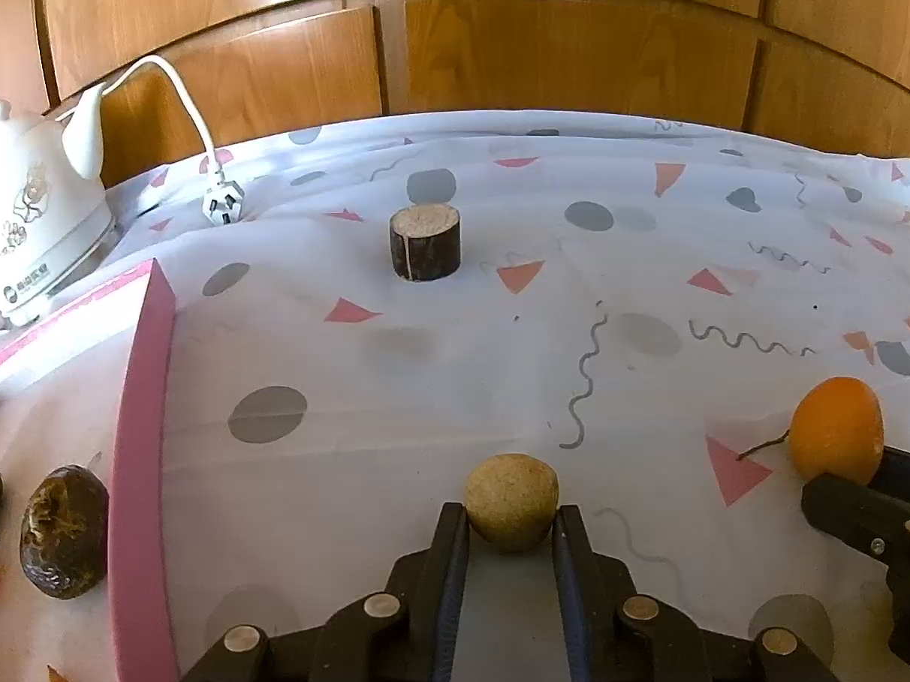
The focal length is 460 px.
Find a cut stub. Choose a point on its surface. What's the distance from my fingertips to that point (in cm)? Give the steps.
Where the fingertips would meet: at (506, 516), depth ≈ 13.1 cm
Cut stub: at (426, 234), depth ≈ 19.9 cm
Ahead = object depth - fingertip depth = 19.9 - 13.1 = 6.8 cm
Right of the fingertips ≈ -3.7 cm
Down from the fingertips ≈ -10.8 cm
Distance = sqrt(ahead^2 + right^2 + down^2) = sqrt(6.8^2 + (-3.7)^2 + (-10.8)^2) = 13.3 cm
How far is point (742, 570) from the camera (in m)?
0.116
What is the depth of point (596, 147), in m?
0.352
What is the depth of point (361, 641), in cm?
6.6
